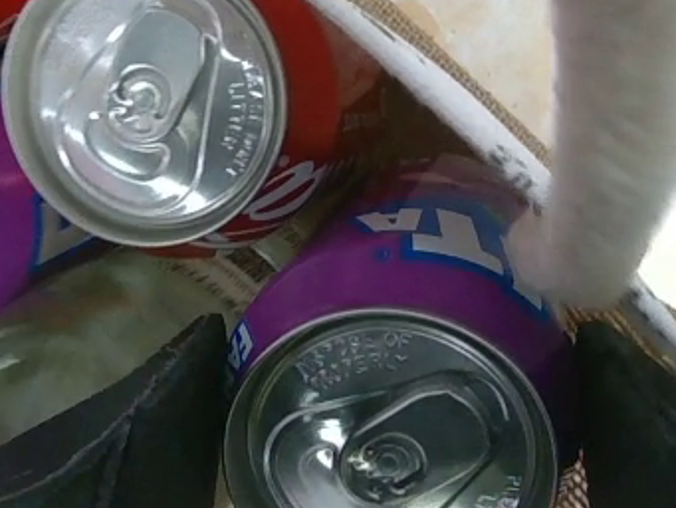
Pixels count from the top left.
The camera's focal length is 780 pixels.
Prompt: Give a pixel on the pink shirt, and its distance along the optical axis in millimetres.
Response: I don't see a pink shirt.

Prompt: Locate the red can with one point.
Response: (x=157, y=92)

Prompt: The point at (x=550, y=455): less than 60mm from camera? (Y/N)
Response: N

